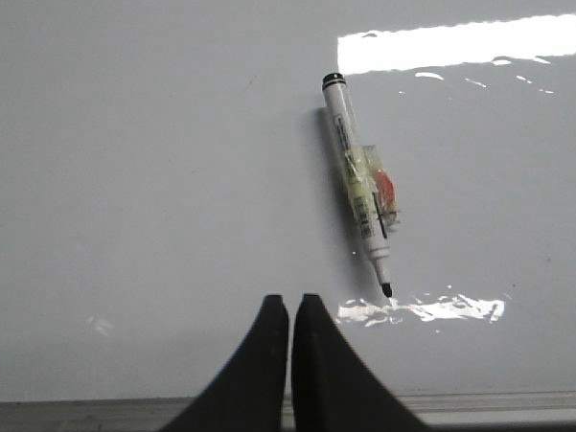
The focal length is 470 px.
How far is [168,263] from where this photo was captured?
291 mm

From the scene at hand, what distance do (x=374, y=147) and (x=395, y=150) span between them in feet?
0.07

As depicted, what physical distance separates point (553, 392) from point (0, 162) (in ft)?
1.18

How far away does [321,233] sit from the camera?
29.5cm

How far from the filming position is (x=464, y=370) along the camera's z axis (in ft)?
0.88

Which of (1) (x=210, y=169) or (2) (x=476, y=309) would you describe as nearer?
(2) (x=476, y=309)

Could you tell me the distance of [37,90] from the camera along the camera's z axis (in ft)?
1.06

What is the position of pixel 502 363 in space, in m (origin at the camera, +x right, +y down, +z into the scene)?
(0.120, 0.082, 0.269)

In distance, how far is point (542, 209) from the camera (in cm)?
29.2

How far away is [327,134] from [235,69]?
0.261ft

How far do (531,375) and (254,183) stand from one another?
0.637 ft

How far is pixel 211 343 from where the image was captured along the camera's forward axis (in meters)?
0.28

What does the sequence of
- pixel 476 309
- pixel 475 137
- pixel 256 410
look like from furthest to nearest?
pixel 475 137, pixel 476 309, pixel 256 410

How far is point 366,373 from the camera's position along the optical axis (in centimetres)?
8.0

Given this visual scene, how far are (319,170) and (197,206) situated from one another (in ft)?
0.27

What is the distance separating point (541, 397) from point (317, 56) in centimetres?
24.7

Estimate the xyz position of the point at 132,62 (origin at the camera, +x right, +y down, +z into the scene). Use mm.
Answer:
(-108, -107, 327)

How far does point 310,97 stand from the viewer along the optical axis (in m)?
0.32

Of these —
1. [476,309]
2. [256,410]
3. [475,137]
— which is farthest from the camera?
[475,137]

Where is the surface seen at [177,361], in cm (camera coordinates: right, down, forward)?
(-6.3, 8.3, 27.6)

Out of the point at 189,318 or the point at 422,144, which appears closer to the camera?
the point at 189,318

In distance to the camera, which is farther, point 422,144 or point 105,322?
point 422,144

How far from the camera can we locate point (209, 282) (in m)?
0.29
